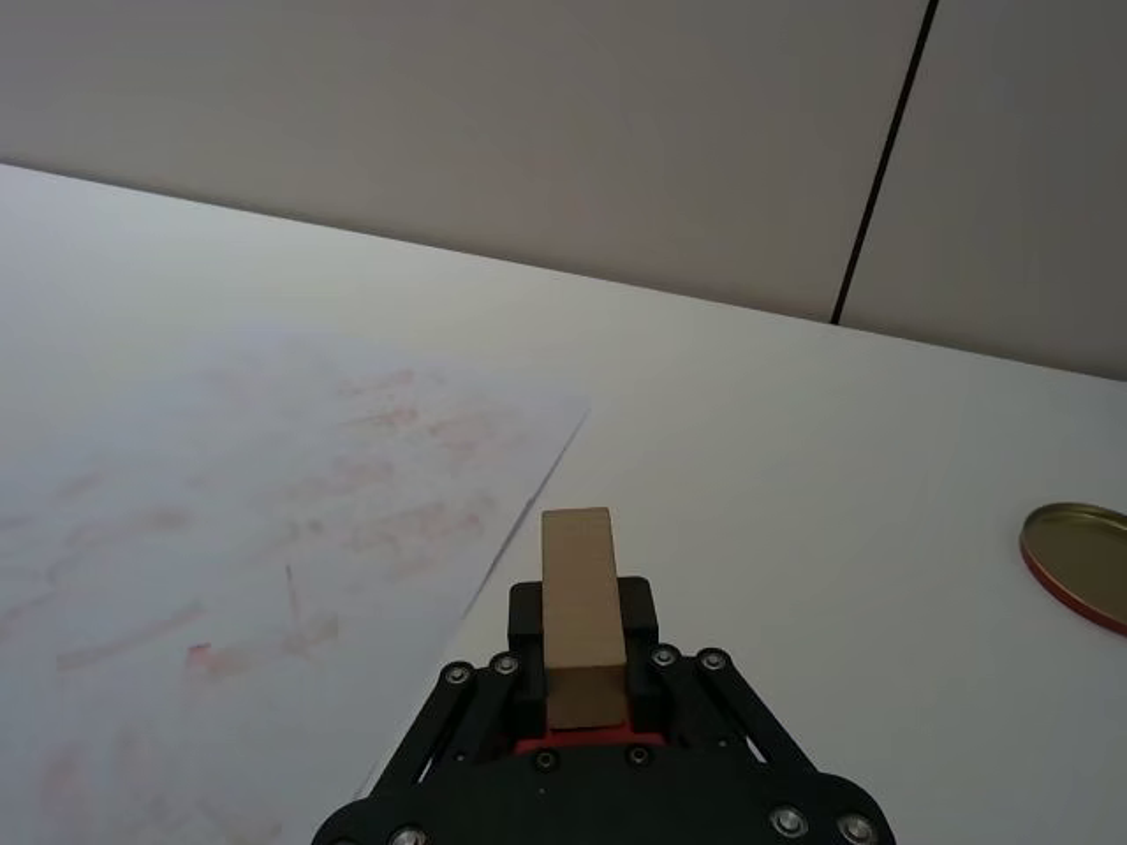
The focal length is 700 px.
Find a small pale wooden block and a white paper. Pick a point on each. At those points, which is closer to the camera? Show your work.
Small pale wooden block: at (580, 608), depth ≈ 15.9 cm
White paper: at (228, 477), depth ≈ 29.5 cm
Compare the depths: 15.9 < 29.5
Closer to the camera: small pale wooden block
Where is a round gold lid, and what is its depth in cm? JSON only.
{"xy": [1076, 560], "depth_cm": 27.6}
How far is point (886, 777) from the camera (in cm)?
20.8
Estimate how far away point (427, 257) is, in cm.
46.6
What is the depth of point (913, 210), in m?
0.379
